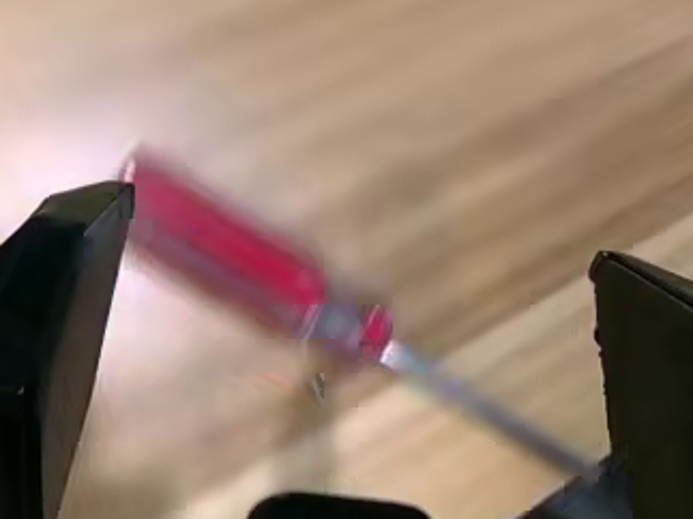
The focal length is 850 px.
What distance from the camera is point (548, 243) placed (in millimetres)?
262

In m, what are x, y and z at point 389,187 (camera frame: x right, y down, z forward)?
(0.012, -0.021, 0.250)

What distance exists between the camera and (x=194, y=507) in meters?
0.223

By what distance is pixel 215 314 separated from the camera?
23.1 centimetres

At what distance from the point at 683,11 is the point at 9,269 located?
0.262 metres

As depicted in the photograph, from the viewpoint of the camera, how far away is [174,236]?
0.730 ft

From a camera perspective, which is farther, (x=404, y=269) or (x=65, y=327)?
(x=404, y=269)

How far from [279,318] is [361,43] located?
0.287 ft

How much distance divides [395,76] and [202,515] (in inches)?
5.39

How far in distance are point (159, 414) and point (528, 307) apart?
111 mm

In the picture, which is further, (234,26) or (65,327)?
(234,26)

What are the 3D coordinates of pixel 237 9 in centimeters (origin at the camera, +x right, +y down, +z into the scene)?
(-3.3, -7.4, 24.6)

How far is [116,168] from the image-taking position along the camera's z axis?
23.0 centimetres

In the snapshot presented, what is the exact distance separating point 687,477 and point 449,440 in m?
0.148

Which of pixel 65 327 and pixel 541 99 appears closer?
pixel 65 327

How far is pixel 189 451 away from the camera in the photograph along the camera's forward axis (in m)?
0.225

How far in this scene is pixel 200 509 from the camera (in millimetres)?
224

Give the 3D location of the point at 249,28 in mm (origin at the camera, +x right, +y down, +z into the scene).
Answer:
(-29, -68, 246)

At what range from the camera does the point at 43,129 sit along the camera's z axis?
0.227 metres

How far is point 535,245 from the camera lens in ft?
0.854
